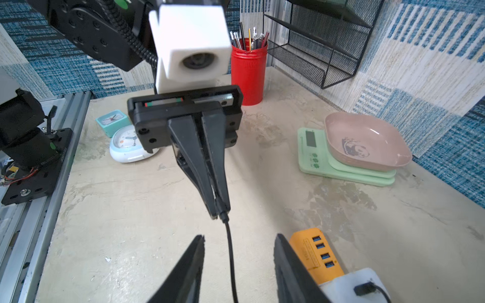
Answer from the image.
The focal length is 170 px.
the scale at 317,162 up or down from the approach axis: down
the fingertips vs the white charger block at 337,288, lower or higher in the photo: higher
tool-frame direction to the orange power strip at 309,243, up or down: down
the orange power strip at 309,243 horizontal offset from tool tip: 0.10m right
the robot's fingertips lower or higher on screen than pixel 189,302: higher
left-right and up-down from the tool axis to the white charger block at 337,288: 0.10m right, 0.10m down
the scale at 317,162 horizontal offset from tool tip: 0.16m right
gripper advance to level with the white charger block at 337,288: 0.03m
